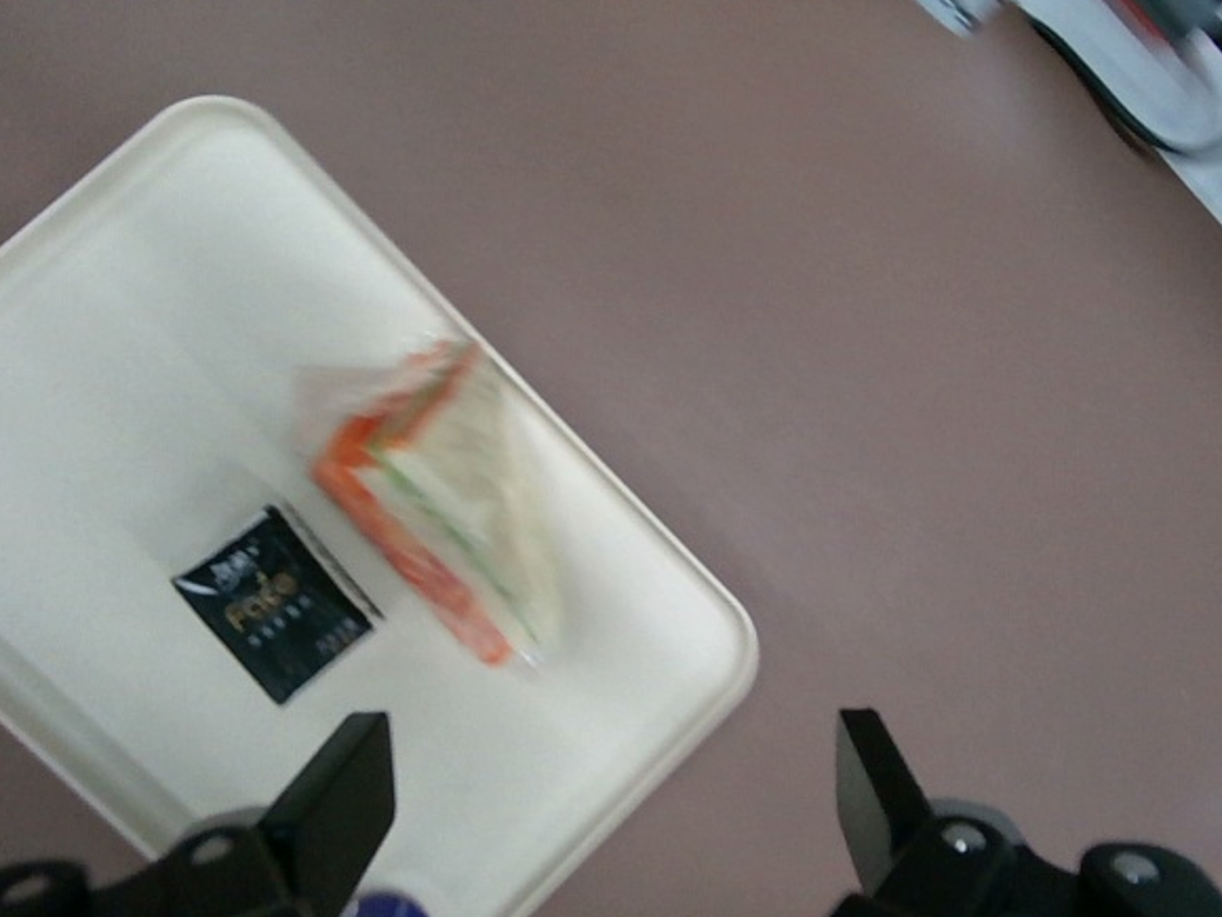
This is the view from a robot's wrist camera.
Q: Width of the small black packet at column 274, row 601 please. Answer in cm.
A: The real width of the small black packet at column 274, row 601 is roughly 6.9 centimeters.
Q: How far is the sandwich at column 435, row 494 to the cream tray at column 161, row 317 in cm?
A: Taking depth into account, the sandwich at column 435, row 494 and the cream tray at column 161, row 317 are 18.5 centimeters apart.
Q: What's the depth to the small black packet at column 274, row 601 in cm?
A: The distance between the lens and the small black packet at column 274, row 601 is 34.9 centimeters.
